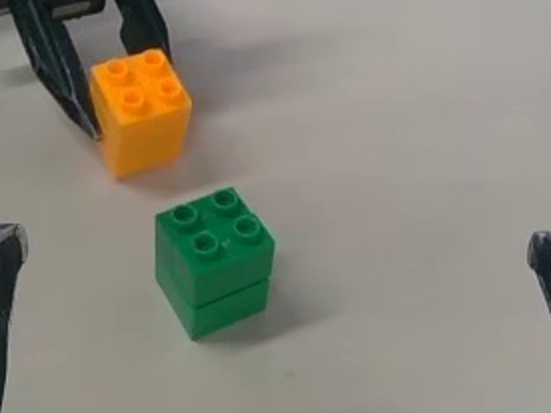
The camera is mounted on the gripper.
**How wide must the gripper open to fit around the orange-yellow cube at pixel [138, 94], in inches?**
It's about 1.5 inches across.

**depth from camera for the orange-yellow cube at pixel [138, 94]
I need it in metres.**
Its depth is about 0.301 metres.

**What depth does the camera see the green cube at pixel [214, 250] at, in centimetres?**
Roughly 25.3 centimetres from the viewpoint.

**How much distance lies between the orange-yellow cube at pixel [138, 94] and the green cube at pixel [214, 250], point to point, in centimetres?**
My estimate is 7.8 centimetres.

